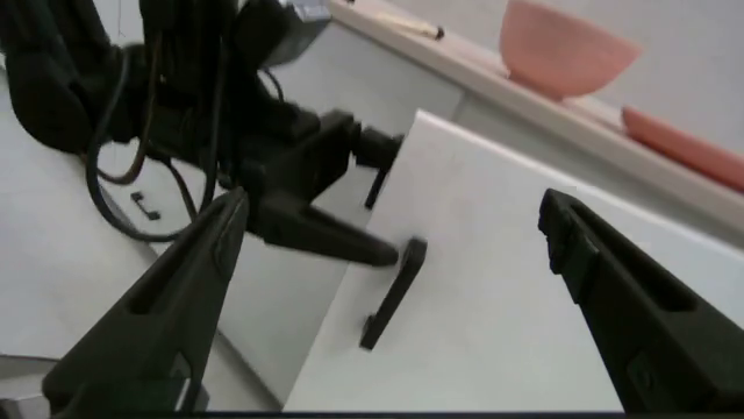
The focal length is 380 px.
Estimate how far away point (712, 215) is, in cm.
26.6
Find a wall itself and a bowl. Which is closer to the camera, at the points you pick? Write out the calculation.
Wall itself: pixel (680, 83), depth ≈ 71.1 cm
Bowl: pixel (564, 57), depth ≈ 35.5 cm
Depths: 35.5 < 71.1
Closer to the camera: bowl
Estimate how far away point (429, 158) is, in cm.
20.6
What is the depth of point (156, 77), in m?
0.204
